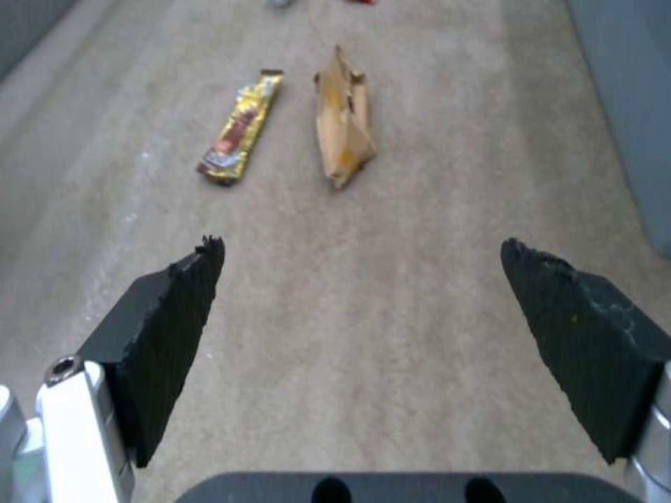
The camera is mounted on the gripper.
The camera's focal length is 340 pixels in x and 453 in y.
Not the length, the width: how wide is the tan paper scrap?
Answer: 3.6 inches
Give me the direct distance from the tan paper scrap to the gold-brown wrapper.
Answer: 8.1 inches
I want to know how far the gold-brown wrapper is from the camera.
Answer: 23.3 inches
